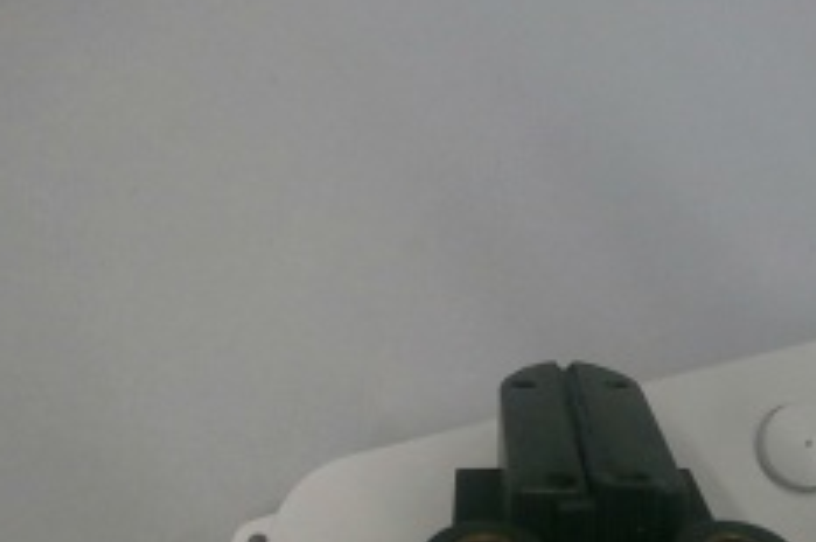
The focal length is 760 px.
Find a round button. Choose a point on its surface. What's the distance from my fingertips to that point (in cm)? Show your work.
Where the fingertips would meet: pixel (542, 421), depth ≈ 11.2 cm
Round button: pixel (807, 452), depth ≈ 12.3 cm
Forward = object depth - fingertip depth = 12.3 - 11.2 = 1.1 cm
Right of the fingertips ≈ 4.4 cm
Down from the fingertips ≈ 0.6 cm
Distance = √(forward² + right² + down²) = √(1.1² + 4.4² + 0.6²) = 4.6 cm
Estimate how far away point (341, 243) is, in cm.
16.7
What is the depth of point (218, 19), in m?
0.183
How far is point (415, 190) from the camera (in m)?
0.170
